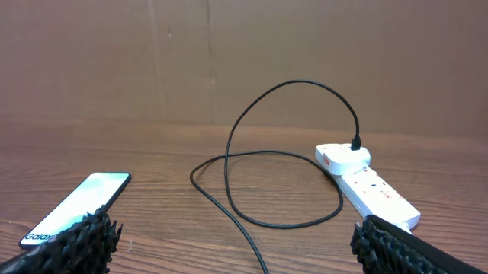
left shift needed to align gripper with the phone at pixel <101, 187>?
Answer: yes
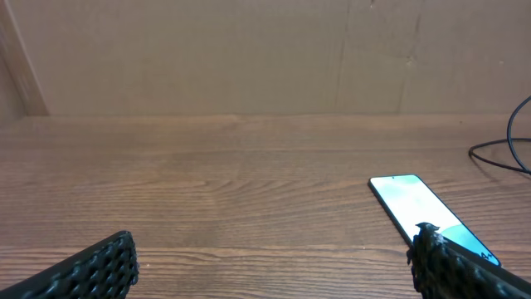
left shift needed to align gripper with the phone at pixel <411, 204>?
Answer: no
